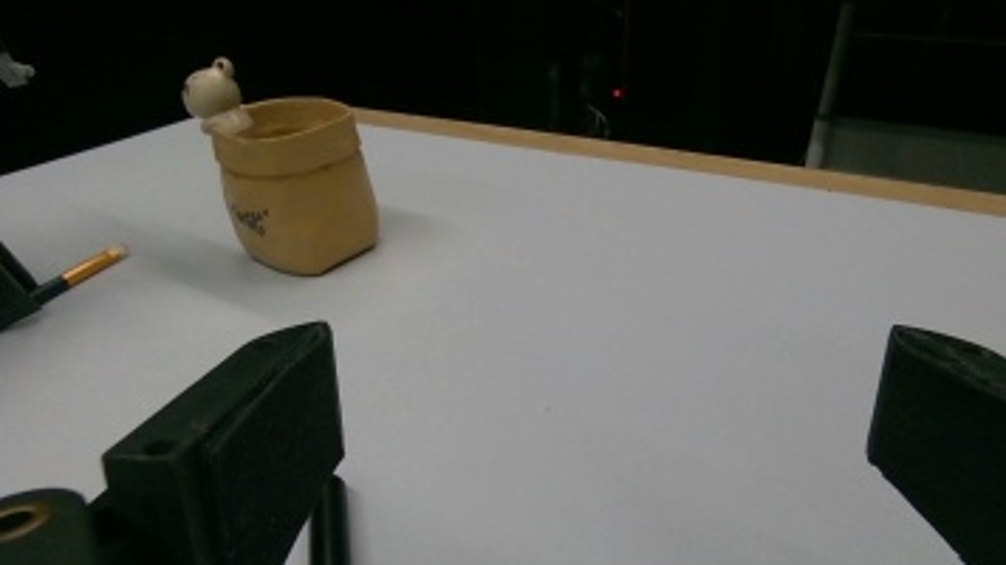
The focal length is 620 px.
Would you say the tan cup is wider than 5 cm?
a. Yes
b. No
a
